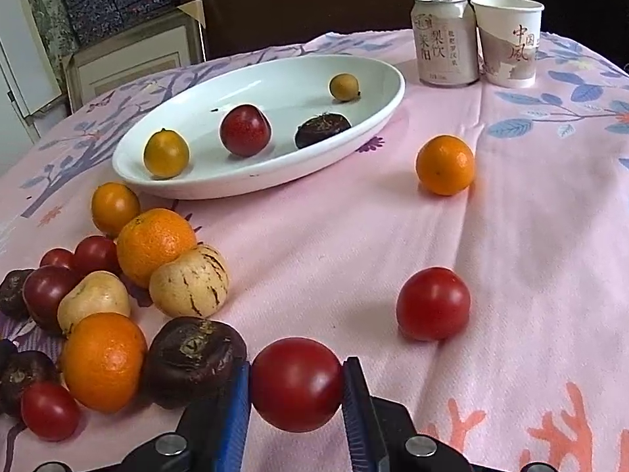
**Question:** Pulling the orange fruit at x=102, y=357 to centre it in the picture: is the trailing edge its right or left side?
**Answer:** left

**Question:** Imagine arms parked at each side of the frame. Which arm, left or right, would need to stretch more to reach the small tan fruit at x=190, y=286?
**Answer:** right

